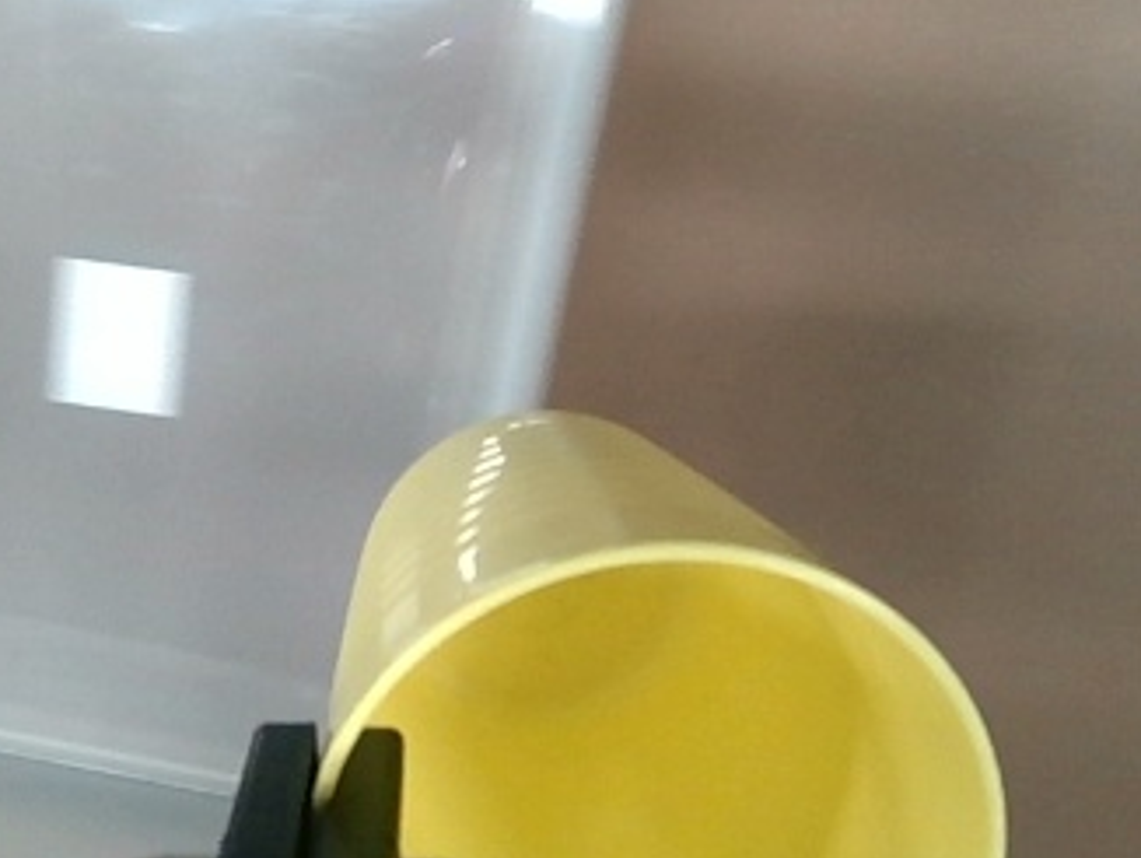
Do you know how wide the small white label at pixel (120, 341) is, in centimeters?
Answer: Something like 4.1cm.
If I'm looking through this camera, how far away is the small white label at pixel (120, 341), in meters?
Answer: I'd say 0.418m.
